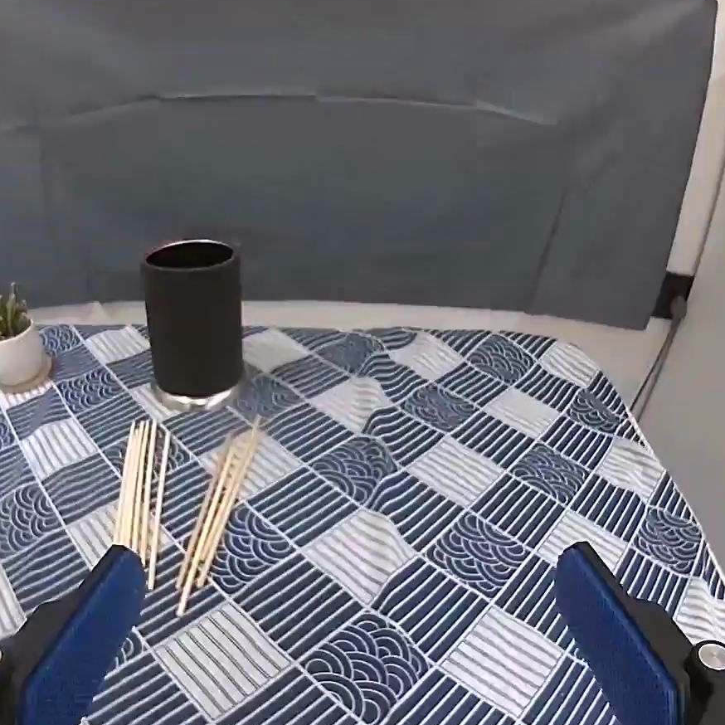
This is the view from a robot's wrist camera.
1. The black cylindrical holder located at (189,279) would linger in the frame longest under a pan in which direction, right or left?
left
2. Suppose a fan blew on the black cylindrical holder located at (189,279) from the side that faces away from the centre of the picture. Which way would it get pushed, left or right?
right
